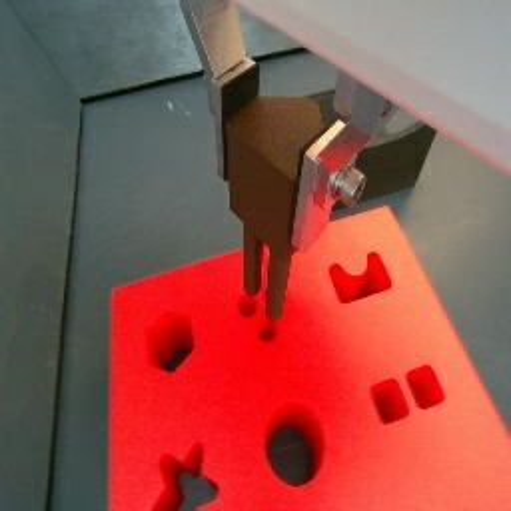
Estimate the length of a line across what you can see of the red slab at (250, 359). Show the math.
True size ≈ 23.7 cm
Opposite edges: (112, 359), (470, 359)
Apparent size = 470 − 112 = 358 px
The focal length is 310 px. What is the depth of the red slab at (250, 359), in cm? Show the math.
Depth = focal length × true size / apparent size = 310 × 23.7 / 358 = 20.5 cm
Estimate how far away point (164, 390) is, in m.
0.201
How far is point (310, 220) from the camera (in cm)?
12.3
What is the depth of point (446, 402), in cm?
19.0
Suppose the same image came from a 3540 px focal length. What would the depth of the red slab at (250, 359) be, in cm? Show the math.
Depth = focal length × true size / apparent size = 3540 × 23.7 / 358 = 234.4 cm
